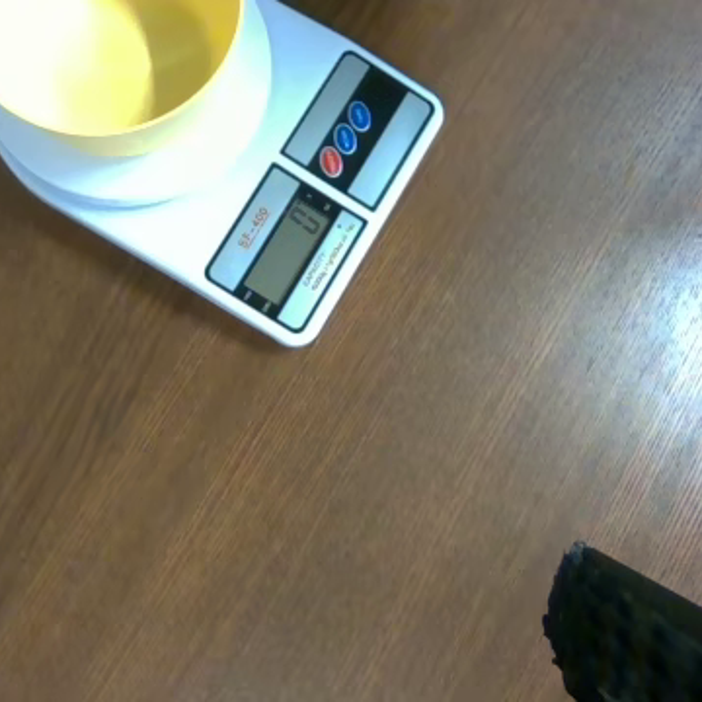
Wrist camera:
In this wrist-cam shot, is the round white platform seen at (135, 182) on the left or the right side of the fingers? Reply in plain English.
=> Should be left.
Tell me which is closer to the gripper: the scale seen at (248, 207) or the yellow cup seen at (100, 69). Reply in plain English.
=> It's the scale.
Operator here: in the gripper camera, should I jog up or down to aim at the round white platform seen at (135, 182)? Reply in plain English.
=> Looks like up.
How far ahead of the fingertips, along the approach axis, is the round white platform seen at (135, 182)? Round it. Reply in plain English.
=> Roughly 9 inches.
